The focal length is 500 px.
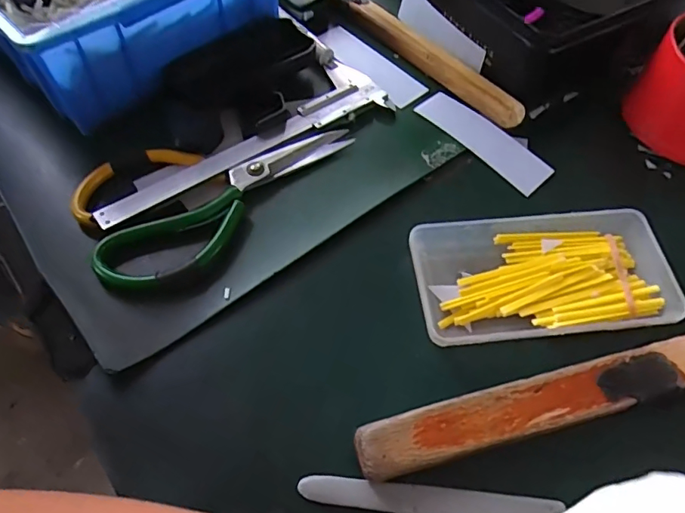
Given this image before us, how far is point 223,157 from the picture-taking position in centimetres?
35.7

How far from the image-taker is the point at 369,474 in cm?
24.5

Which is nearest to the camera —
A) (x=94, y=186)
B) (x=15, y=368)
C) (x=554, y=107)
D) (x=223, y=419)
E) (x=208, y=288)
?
(x=223, y=419)

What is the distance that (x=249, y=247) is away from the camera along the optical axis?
1.079 ft

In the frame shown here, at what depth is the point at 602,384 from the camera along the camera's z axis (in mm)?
266

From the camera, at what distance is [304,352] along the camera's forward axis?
292mm

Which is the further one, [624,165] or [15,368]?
[15,368]

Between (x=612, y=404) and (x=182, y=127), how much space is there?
1.076 ft

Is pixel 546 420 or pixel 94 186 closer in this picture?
pixel 546 420

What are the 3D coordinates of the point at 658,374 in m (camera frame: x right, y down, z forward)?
(0.169, 0.063, 0.271)

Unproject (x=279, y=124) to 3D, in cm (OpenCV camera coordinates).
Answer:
(-4.7, -9.9, 37.9)

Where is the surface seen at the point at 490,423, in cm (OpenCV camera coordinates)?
(7.5, 8.5, 25.5)

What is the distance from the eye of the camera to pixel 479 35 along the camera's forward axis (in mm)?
391

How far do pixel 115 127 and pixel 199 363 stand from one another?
0.199 m

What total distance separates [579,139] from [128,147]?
13.41 inches

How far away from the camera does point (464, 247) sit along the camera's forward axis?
1.084ft

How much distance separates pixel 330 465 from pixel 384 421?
42 millimetres

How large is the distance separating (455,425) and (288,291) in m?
0.122

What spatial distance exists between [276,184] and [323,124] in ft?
0.206

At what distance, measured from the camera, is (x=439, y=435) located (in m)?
0.252

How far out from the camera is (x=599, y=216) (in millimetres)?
330

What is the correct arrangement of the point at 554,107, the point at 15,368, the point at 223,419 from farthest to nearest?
the point at 15,368, the point at 554,107, the point at 223,419

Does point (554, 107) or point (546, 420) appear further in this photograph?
point (554, 107)
